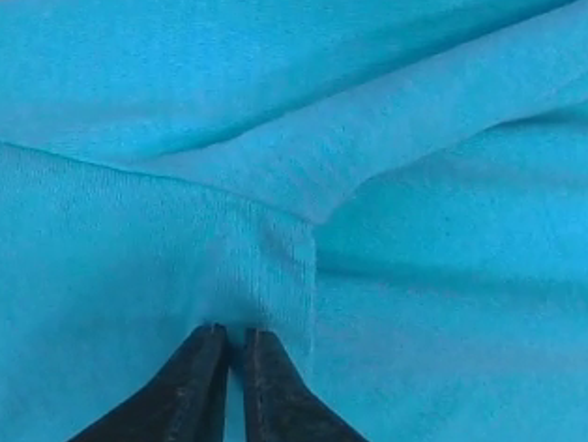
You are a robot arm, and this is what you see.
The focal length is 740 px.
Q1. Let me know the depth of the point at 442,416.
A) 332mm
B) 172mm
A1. B

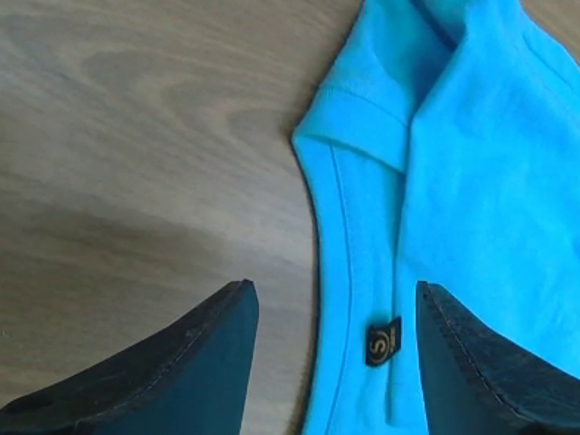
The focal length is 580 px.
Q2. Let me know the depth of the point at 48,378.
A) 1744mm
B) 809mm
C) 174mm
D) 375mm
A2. C

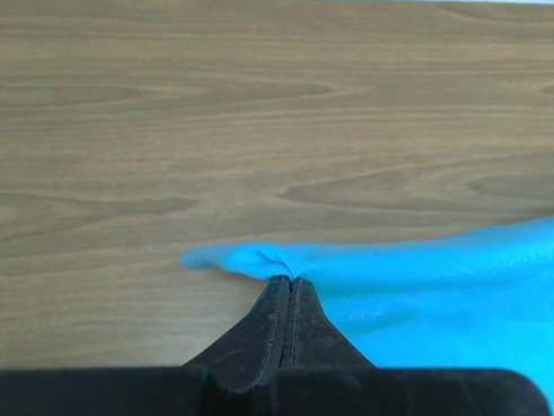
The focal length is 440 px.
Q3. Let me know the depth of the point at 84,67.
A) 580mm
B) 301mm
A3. B

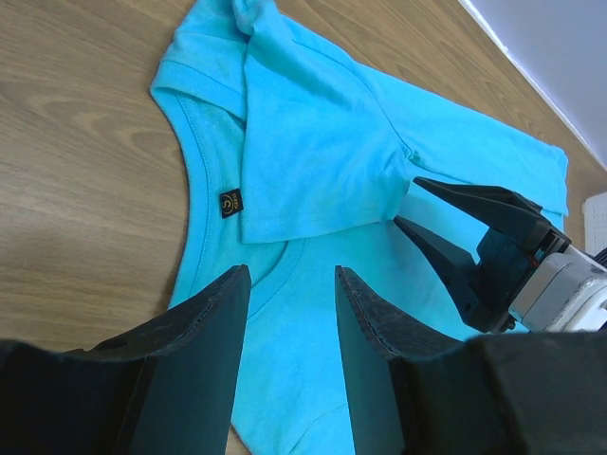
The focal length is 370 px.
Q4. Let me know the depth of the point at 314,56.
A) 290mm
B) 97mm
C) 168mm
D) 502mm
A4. A

